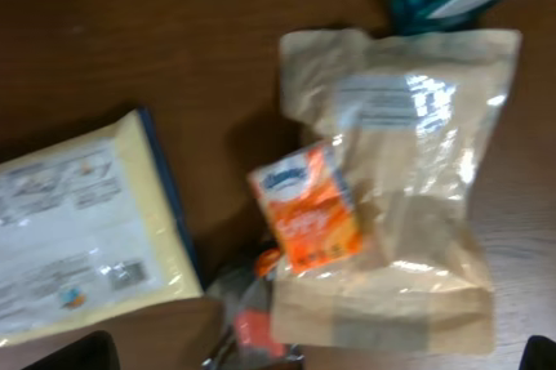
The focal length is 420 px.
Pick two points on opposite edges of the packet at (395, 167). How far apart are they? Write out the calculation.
True size ≈ 21.3 cm
Opposite edges: (390, 348), (400, 38)
Size in the image = sqrt((400 - 390)^2 + (348 - 38)^2) = 310 px
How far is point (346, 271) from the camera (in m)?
0.285
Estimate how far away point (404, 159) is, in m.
0.272
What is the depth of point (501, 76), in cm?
26.6
